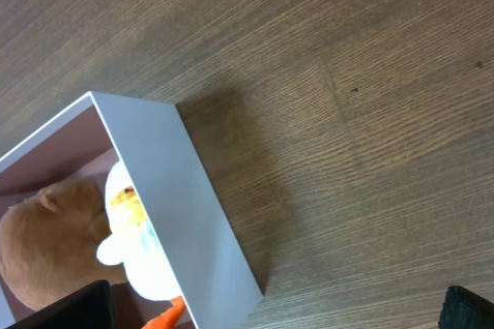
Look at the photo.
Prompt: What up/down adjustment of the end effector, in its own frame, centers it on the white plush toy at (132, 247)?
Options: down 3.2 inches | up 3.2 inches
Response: down 3.2 inches

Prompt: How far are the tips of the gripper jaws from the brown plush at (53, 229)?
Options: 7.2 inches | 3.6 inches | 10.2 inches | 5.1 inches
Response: 10.2 inches

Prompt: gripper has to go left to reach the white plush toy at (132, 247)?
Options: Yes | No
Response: Yes

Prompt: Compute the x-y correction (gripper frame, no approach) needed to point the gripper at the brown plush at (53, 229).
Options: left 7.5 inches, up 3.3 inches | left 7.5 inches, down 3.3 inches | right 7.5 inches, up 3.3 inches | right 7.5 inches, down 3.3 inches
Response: left 7.5 inches, down 3.3 inches

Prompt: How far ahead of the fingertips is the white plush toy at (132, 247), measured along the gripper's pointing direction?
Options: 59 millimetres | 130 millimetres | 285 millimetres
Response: 130 millimetres

